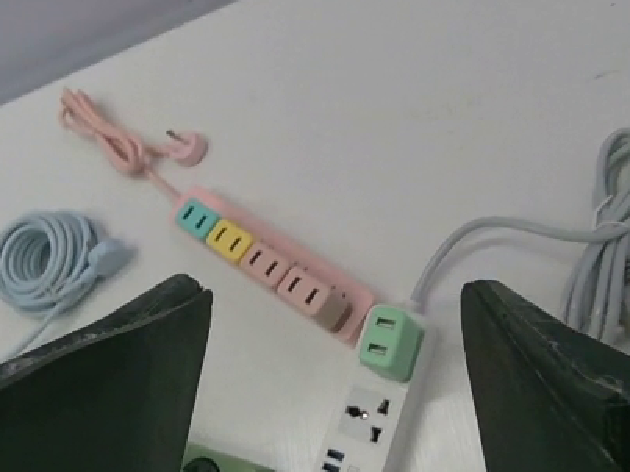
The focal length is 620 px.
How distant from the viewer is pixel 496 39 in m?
0.559

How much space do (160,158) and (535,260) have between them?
1.329 ft

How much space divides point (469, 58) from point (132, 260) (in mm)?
382

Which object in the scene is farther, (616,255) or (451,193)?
(451,193)

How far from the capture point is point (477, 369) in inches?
5.31

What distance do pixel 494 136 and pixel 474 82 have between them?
2.54 inches

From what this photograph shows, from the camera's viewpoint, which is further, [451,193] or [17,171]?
[17,171]

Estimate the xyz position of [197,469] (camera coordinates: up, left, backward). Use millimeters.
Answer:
(-171, 85, -458)

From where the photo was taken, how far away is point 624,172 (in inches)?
17.07

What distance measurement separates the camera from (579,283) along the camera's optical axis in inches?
15.64

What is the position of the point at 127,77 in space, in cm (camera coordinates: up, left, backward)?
(19.5, 22.9, -75.4)

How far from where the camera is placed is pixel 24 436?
6.7 centimetres

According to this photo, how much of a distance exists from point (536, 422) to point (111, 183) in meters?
0.646

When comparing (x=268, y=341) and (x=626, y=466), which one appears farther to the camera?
(x=268, y=341)

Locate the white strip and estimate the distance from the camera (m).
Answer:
(371, 447), 0.420 m

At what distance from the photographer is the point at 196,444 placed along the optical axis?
1.574 ft

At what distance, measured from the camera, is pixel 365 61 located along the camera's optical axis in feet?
2.007

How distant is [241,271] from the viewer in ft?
1.840
